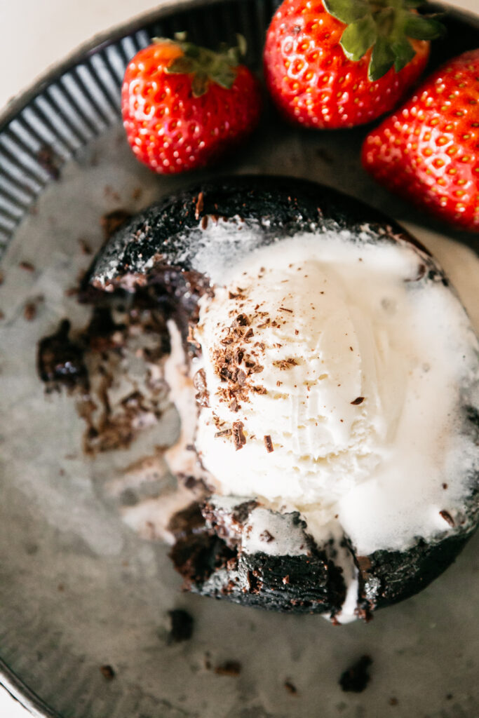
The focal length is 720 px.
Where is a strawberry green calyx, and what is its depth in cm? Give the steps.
Position in the image: (206, 63)
Edges: (155, 41), (237, 65)
Size in the image = sqrt((237 - 155)^2 + (65 - 41)^2) = 85 px
True size: about 1.8 cm
Distance from the camera = focal length * true size / size in the image = 720 * 1.8 / 85 = 15.2 cm
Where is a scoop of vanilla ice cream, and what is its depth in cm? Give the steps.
Position in the image: (302, 371)
Edges: (261, 496), (343, 242)
Size in the image = sqrt((343 - 261)^2 + (496 - 242)^2) = 267 px
True size: about 5.5 cm
Distance from the camera = focal length * true size / size in the image = 720 * 5.5 / 267 = 14.8 cm
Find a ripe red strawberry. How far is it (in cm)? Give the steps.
Position in the image: (186, 104)
Edges: (124, 121), (258, 85)
Size in the image = sqrt((258 - 124)^2 + (121 - 85)^2) = 139 px
True size: about 3.0 cm
Distance from the camera = focal length * true size / size in the image = 720 * 3.0 / 139 = 15.5 cm
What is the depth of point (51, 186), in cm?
17.7
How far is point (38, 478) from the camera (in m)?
0.18
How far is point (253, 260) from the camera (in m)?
0.16
